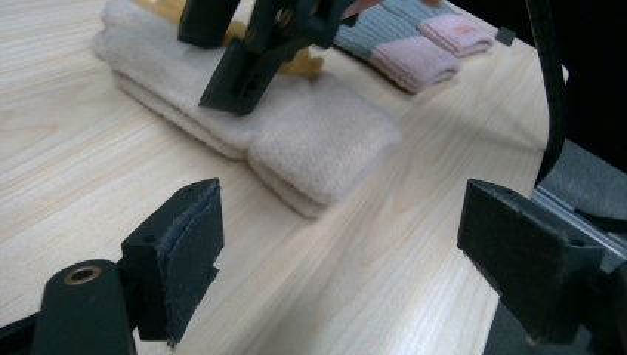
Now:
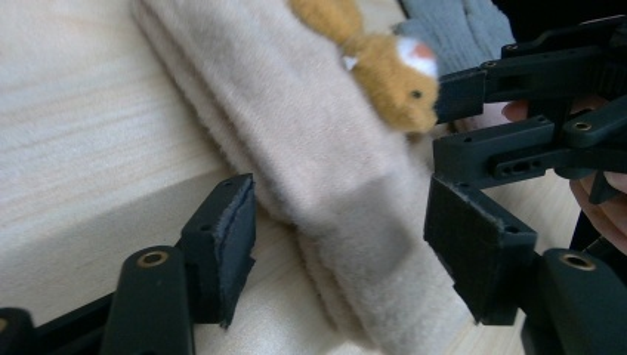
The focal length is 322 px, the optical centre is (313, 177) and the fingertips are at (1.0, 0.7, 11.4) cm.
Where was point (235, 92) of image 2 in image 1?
[174, 91]
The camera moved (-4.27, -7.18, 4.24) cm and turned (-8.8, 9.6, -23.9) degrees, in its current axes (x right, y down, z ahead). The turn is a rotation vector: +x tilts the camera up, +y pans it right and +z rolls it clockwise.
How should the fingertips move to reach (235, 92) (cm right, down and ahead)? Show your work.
Match in image 1: (174, 91)
Lens distortion: small
With the camera's turn undone = (174, 91) rotated by (8.8, -9.6, 23.9) degrees = (160, -44)
Parallax in y = -44 - 92 = -136 px
Pixels from centre = -44 - 177 = -221 px
Depth = (focal length · move down - pixels from centre · move ahead) / parallax = (322 · (-7.18) - (-221) · 4.24) / (-136) = (-2311.96 - (-937.04)) / (-136) = -1374.92 / (-136) = 10.1 cm
Right of the camera = (x - centre x) · depth / focal length = (235 - 313) · 10.1 / 322 = -2.4 cm
Down from the camera = (y - centre y) · depth / focal length = (92 - 177) · 10.1 / 322 = -2.7 cm
Offset = (right, down, depth) - fingertips = (-2.4, -2.7, 10.1) - (1.0, 0.7, 11.4) = (-3.4, -3.4, -1.3) cm
Is that point where the fingertips would close? no
